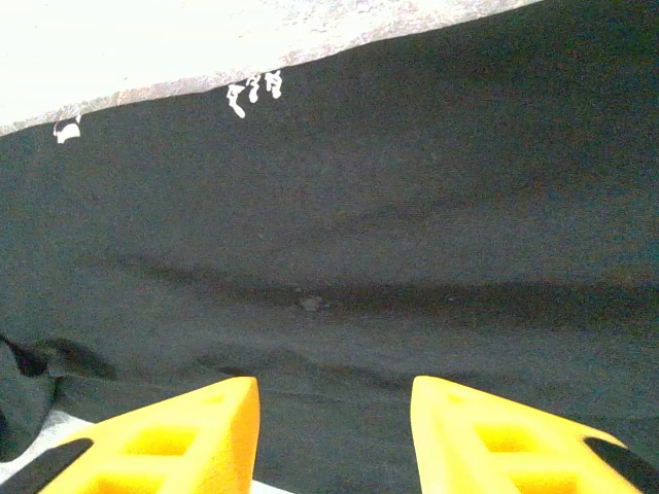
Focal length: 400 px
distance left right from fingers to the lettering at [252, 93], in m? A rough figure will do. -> To line the gripper up with the lettering at [252, 93], it needs to move 0.03 meters left.
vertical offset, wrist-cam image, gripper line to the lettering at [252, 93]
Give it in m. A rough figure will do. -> On the wrist cam picture, the lettering at [252, 93] is away from where the fingers aim, vertically, by 0.06 meters up.
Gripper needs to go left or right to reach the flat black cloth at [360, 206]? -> With respect to the fingers, the flat black cloth at [360, 206] is located on the right.
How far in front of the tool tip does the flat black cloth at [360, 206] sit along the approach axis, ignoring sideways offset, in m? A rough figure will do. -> Along where the gripper points, the separation between its tips and the flat black cloth at [360, 206] is 0.08 meters.
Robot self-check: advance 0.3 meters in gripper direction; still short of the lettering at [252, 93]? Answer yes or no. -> no
